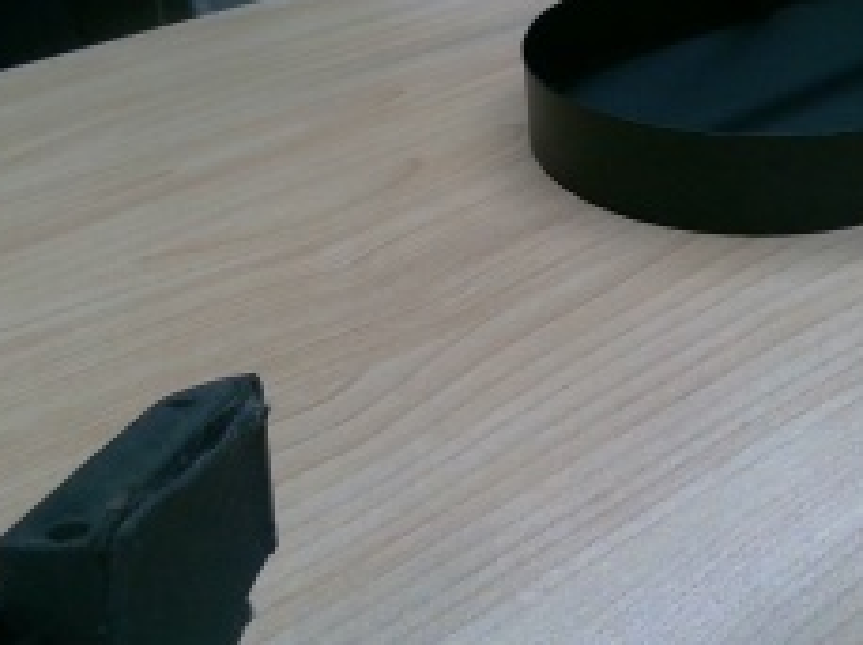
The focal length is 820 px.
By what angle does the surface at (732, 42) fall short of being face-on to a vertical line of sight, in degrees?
2
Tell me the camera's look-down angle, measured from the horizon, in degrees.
37
